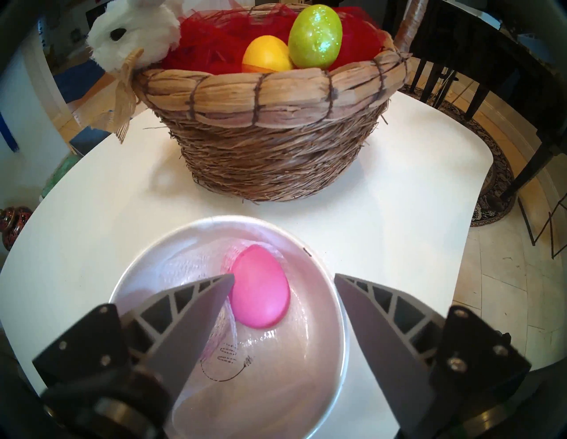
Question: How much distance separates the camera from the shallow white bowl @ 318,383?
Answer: 4.0 in

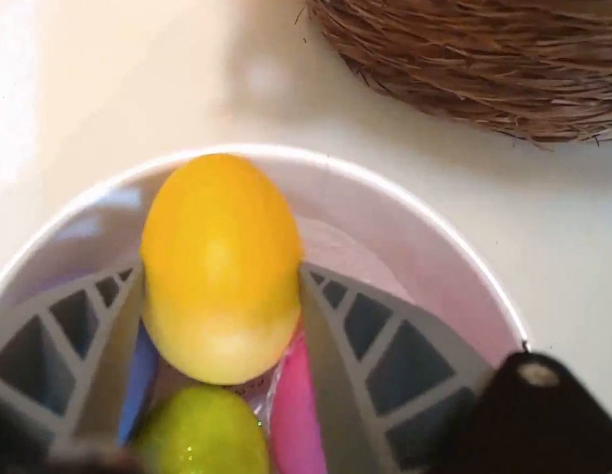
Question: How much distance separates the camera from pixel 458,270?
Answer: 5.3 in

